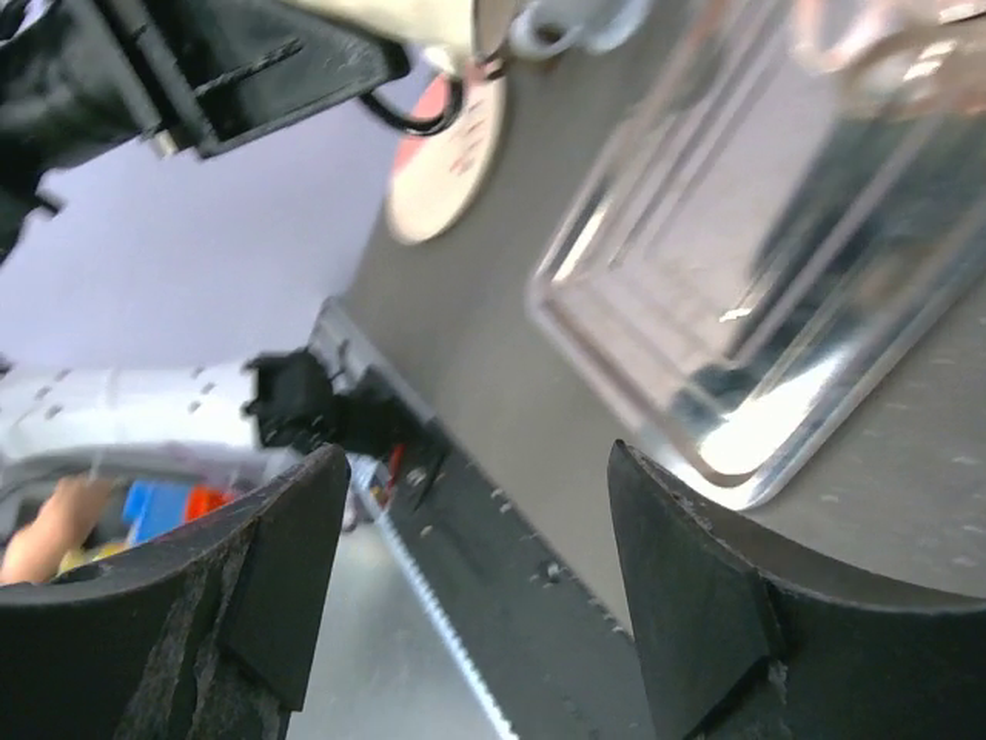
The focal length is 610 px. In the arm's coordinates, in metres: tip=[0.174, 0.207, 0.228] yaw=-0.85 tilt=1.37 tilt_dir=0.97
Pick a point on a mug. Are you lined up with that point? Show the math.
Mug: at (459, 34)
Spot straight below the gripper: (845, 530)
Gap right in the picture: about -0.004 m
Gap up in the picture: about 0.143 m
Picture right, in the arm's axes = (cos(yaw), sin(yaw)) = (cos(-0.85), sin(-0.85)) = (0.660, -0.751)
Picture up, in the arm's axes = (-sin(yaw), cos(yaw)) = (0.751, 0.660)
Move = gap right * picture right + gap up * picture up = -0.004 * (0.660, -0.751) + 0.143 * (0.751, 0.660) = (0.105, 0.097) m
Target = tip + move = (0.174, 0.207) + (0.105, 0.097) = (0.279, 0.304) m
Distance to move = sqrt(0.105^2 + 0.097^2) = 0.143 m
Lined up (within 0.02 m)? 0.143 >= 0.02, so no
